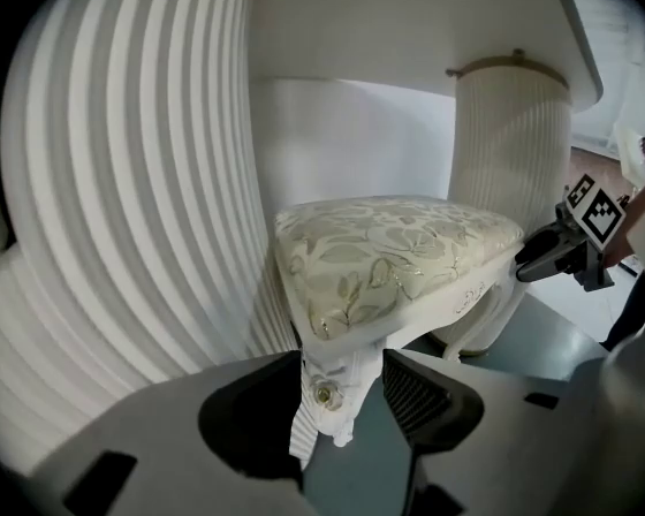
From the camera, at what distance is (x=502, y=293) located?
0.700 ft

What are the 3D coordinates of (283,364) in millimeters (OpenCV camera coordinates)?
(-20, 54, 79)

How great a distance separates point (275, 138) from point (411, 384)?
542 mm

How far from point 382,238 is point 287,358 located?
0.319ft

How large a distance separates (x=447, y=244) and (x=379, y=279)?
67 millimetres

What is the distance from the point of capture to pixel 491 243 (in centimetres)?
12.3

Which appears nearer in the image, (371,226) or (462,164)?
(371,226)

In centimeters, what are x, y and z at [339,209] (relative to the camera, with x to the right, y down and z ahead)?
(1.8, -5.6, 19.3)

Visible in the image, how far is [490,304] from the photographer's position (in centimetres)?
22.8

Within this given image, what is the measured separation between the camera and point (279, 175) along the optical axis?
0.457 meters

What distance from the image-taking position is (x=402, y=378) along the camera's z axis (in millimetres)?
67

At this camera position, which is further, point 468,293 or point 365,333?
point 468,293

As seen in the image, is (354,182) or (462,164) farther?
(354,182)

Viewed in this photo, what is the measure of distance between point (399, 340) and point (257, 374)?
106 mm

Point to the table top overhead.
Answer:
(364, 19)

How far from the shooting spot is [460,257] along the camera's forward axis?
0.354ft

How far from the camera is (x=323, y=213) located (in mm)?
182

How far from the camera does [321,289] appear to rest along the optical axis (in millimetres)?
95
